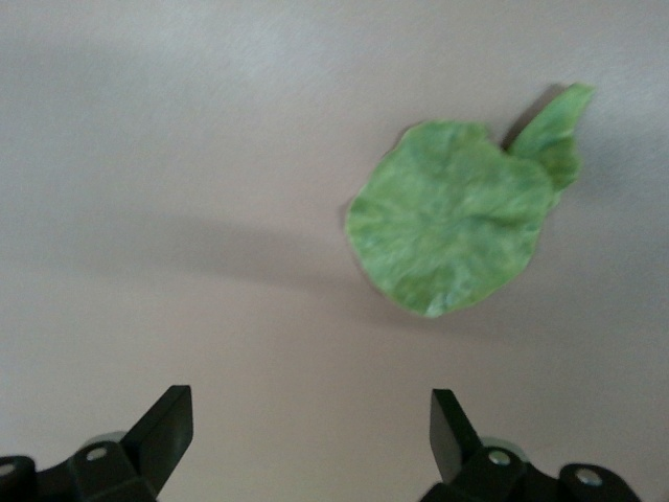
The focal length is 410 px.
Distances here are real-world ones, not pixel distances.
point 319,214 to point 546,275 straight line - 144 mm
point 142,340/point 319,214 farther from lens - point 142,340
farther of point 589,426 and point 305,134 - point 589,426
d(point 448,158, point 589,426) - 216 mm
point 546,275 vs point 29,368 nearer - point 546,275
estimated depth of point 448,158 - 224 mm
